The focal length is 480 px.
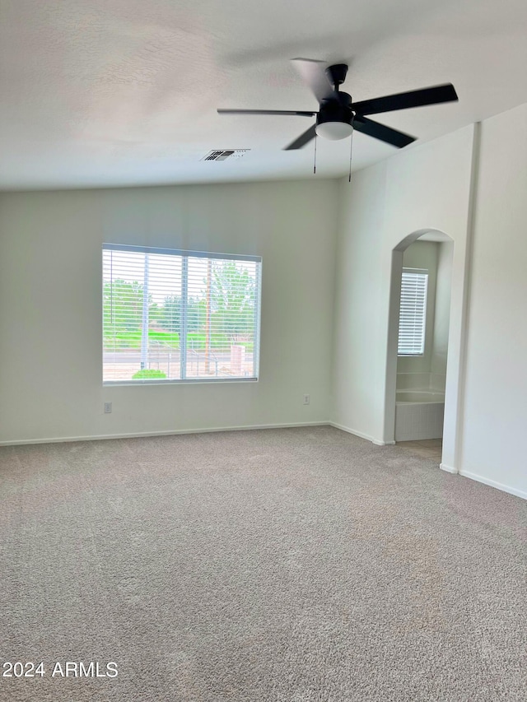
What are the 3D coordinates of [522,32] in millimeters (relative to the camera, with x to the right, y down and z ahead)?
(1374, -1691, 2566)

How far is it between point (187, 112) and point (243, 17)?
103 centimetres

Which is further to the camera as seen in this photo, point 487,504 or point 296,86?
point 487,504

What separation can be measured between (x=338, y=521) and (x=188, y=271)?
339 cm

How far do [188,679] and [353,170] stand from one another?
534 centimetres

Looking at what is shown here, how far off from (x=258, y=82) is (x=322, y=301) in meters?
3.48

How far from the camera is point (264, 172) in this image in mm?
5219

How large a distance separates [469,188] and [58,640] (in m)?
4.37

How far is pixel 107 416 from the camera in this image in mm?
5285

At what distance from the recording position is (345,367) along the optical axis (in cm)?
603

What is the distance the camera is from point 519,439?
3.88 m

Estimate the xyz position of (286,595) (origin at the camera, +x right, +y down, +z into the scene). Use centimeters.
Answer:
(11, 121, 240)

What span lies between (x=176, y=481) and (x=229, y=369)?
6.78 feet

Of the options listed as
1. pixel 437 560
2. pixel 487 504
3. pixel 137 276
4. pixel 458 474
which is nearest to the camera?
pixel 437 560

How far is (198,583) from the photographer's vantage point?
2.47 m

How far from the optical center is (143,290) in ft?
17.7

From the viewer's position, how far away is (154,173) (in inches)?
183

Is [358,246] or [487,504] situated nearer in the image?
[487,504]

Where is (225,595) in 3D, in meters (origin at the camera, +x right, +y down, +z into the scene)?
(-0.19, 1.20, 2.38)

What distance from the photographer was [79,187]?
4.89m

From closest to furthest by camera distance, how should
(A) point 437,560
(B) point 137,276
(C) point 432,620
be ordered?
(C) point 432,620
(A) point 437,560
(B) point 137,276

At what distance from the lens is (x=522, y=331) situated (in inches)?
151

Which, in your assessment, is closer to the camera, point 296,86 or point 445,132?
point 296,86
